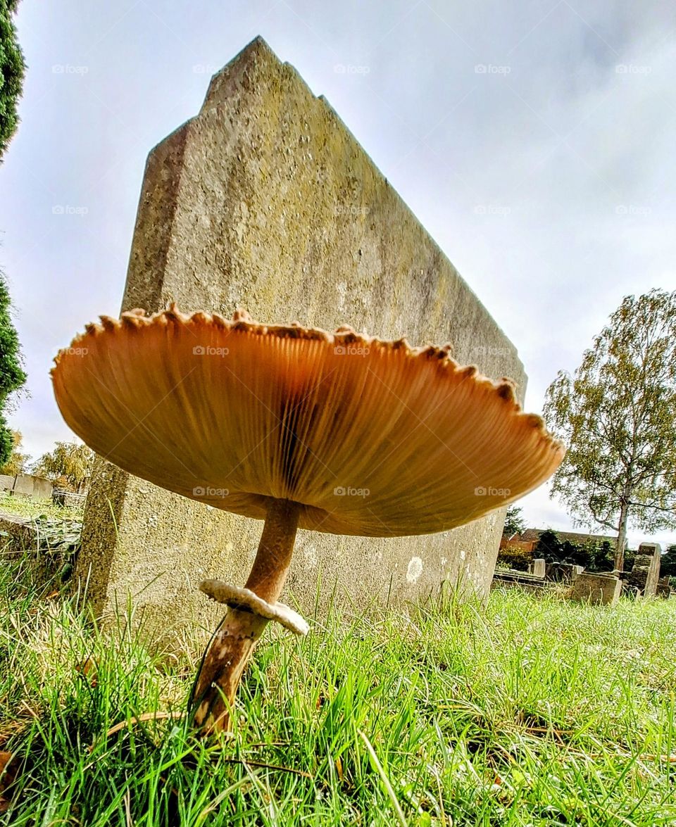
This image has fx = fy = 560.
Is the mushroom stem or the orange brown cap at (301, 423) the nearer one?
The orange brown cap.
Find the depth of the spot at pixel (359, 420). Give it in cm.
15.8 centimeters.
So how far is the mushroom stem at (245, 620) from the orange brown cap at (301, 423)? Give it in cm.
8.1 centimeters.
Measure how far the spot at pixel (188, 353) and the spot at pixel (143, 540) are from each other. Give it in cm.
17.9 centimeters.
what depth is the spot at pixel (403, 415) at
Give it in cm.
15.3 centimeters.
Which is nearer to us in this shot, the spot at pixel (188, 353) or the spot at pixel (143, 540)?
The spot at pixel (188, 353).
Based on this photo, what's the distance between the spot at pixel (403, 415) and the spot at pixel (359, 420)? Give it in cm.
1.3 centimeters.
